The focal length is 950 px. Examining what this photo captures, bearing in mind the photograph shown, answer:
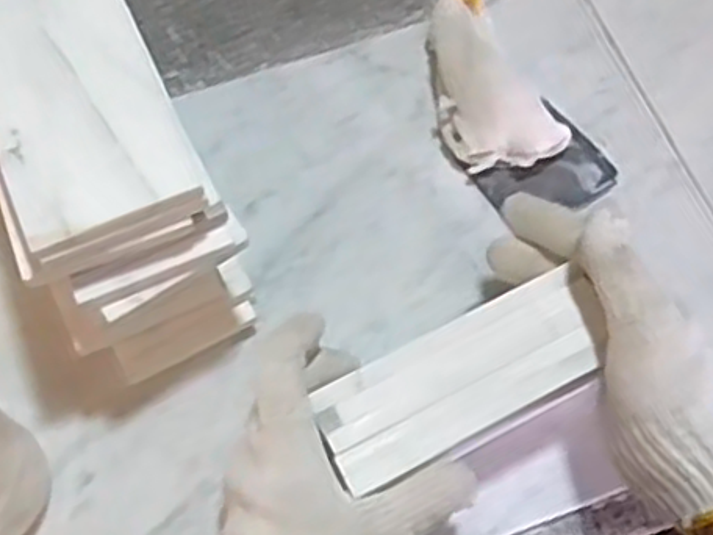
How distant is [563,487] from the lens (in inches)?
19.91

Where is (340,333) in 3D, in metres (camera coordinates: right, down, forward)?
(-0.010, 0.037, 0.533)

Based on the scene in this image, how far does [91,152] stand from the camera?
0.396 m

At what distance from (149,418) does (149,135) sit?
17.3cm

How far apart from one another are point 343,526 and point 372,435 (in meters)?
0.042

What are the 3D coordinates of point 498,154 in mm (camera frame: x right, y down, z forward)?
(81, -66, 554)

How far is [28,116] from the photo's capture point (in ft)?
1.310

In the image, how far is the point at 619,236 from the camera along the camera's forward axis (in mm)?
433

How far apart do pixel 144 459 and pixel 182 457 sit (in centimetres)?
2.0

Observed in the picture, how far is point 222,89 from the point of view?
1.837ft

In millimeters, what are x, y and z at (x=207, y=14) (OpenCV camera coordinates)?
(-98, -166, 614)

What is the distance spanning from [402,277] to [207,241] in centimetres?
15.2

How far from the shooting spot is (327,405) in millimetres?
436

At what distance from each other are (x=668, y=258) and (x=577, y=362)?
0.432 feet

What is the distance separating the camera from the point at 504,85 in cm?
55.8

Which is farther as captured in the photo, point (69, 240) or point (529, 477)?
point (529, 477)

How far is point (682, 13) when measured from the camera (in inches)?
24.60

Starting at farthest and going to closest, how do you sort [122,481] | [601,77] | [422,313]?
[601,77] > [422,313] > [122,481]

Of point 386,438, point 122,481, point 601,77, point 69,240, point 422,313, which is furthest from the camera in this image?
point 601,77

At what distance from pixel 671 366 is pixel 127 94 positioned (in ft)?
0.855

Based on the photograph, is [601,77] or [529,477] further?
[601,77]

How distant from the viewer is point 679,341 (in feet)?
1.370

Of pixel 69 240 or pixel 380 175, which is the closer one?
pixel 69 240
